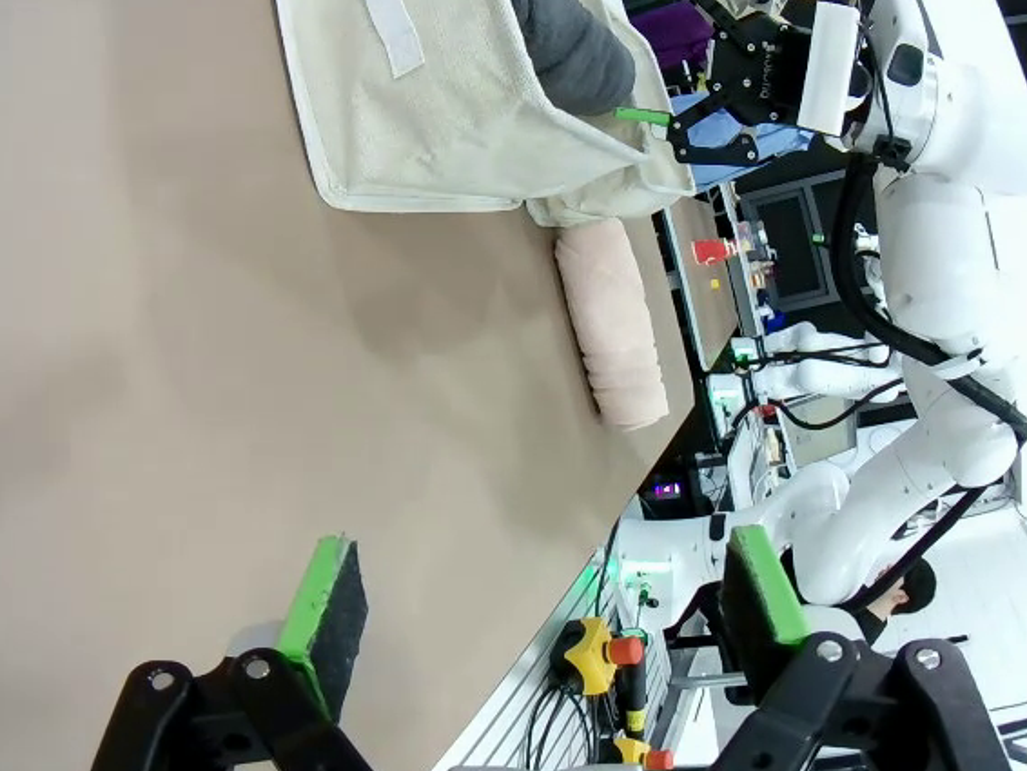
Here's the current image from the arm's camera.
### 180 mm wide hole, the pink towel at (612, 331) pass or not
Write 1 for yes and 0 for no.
1

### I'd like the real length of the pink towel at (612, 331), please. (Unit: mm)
209

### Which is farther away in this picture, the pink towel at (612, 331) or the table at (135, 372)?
pink towel

